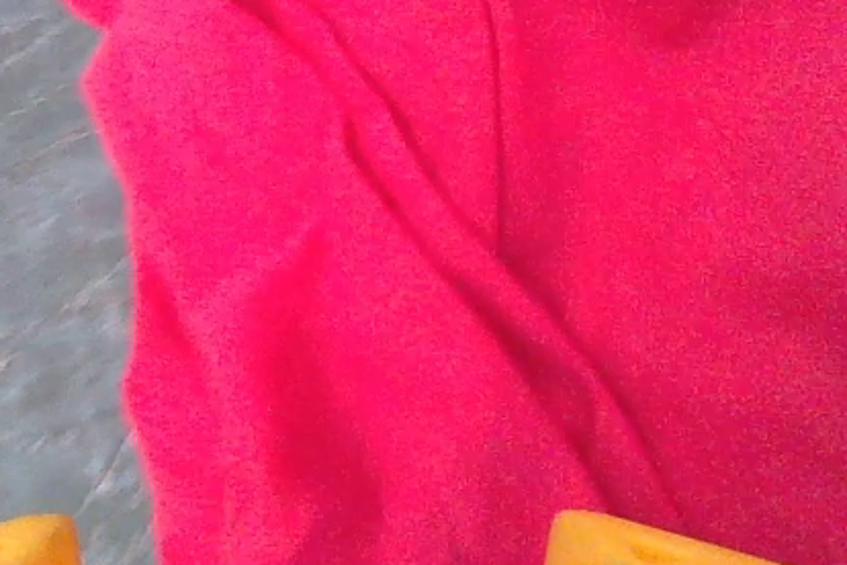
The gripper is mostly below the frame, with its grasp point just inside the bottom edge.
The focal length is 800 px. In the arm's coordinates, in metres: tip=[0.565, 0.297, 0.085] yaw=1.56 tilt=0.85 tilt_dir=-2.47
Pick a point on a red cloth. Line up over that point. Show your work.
Red cloth: pixel (520, 91)
Where the gripper would land: (483, 502)
Gap right in the image ~ 0.011 m
Gap up in the image ~ 0.068 m
Image right, in the arm's axes = (cos(yaw), sin(yaw)) = (cos(1.56), sin(1.56)) = (0.011, 1.000)
Image up, in the arm's axes = (-sin(yaw), cos(yaw)) = (-1.000, 0.011)
Move = gap right * image right + gap up * image up = 0.011 * (0.011, 1.000) + 0.068 * (-1.000, 0.011) = (-0.068, 0.012) m
New position = tip + move = (0.565, 0.297) + (-0.068, 0.012) = (0.497, 0.309) m
Length of the move = sqrt((-0.068)**2 + 0.012**2) = 0.069 m
Already lined up (within 0.02 m)? 0.069 >= 0.02, so no
